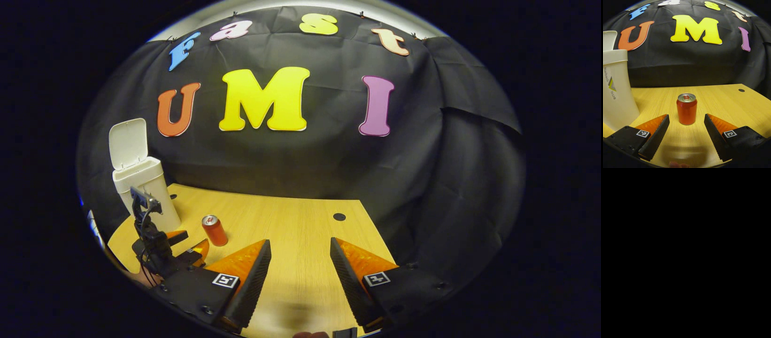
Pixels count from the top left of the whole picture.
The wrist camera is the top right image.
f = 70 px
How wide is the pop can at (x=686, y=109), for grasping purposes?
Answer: 5.6cm
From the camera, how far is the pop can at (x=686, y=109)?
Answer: 19.3cm
